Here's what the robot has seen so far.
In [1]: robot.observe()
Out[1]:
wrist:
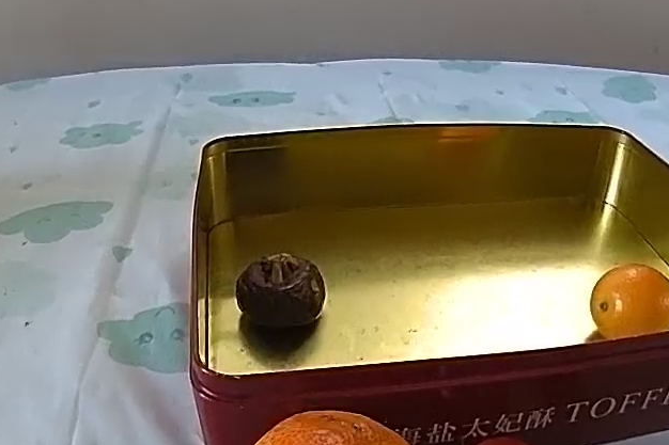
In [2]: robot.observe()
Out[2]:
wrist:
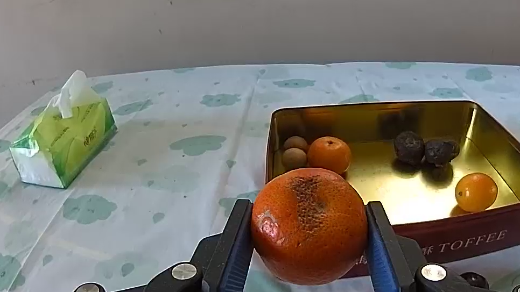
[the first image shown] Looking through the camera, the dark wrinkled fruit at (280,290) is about twenty-seven centimetres away.
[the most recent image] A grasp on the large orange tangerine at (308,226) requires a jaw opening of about four centimetres.
